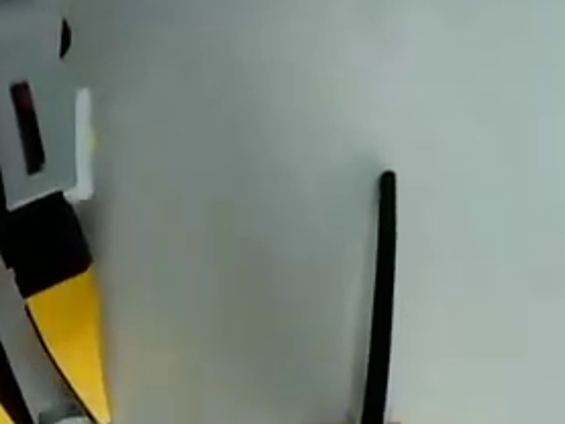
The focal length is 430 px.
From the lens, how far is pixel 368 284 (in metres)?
0.143

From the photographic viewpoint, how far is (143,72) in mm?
207

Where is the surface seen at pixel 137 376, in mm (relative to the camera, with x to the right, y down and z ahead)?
(-50, 54, 131)

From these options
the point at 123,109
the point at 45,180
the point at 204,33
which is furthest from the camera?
the point at 204,33

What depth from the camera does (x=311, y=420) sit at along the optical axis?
121 mm

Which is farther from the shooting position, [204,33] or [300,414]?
[204,33]

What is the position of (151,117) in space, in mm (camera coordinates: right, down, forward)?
(-61, -43, 190)

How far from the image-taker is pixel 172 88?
198 millimetres

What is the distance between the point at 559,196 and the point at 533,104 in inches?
2.20

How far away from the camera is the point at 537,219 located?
15.2cm

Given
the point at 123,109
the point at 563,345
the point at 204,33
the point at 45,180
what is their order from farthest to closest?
the point at 204,33, the point at 123,109, the point at 563,345, the point at 45,180

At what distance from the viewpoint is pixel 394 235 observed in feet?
0.491

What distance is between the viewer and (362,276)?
145 millimetres

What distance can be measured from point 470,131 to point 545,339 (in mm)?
96

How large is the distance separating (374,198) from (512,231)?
0.185ft

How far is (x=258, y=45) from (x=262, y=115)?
0.050 meters

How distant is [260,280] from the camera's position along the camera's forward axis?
147 millimetres

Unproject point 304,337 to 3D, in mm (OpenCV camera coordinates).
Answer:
(7, 40, 135)

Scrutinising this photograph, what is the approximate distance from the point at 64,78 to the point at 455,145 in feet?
0.495

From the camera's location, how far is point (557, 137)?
17.3 centimetres

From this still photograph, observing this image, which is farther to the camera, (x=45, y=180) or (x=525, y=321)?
(x=525, y=321)

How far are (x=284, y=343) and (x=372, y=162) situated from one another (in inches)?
3.14

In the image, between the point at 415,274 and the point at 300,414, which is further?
the point at 415,274
